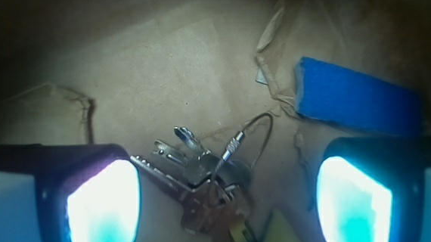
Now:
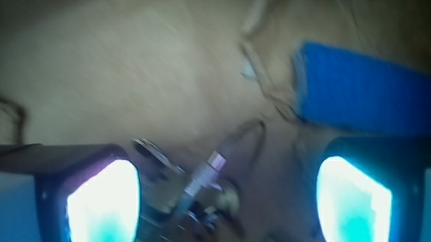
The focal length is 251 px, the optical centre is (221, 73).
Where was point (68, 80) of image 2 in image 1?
[125, 80]
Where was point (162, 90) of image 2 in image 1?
[195, 90]
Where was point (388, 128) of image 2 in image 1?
[365, 123]
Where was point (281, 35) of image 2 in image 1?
[286, 51]
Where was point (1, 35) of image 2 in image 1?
[75, 45]
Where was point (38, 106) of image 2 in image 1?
[102, 99]
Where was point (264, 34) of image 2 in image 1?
[273, 50]
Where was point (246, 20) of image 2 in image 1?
[259, 38]
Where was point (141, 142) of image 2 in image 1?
[180, 129]
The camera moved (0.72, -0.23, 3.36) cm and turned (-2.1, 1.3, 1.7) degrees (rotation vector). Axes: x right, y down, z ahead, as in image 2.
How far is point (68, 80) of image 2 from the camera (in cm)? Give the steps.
Match in image 1: (125, 80)
Lens distortion: too large to triangulate
Depth ~ 9.7 cm
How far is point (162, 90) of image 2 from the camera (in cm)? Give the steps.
Match in image 1: (195, 90)
Lens distortion: small
Without the rotation = (195, 90) rotated by (2.1, -1.3, -1.7) degrees = (190, 82)
Disparity in x = 190 - 162 = 28 px
Pixels from centre = 190 - 221 = -31 px
Depth = (focal length * move right - pixels from centre * move ahead) / disparity = (251 * 0.72 - (-31) * 3.36) / 28 = (180.72 - (-104.16)) / 28 = 284.88 / 28 = 10.2 cm
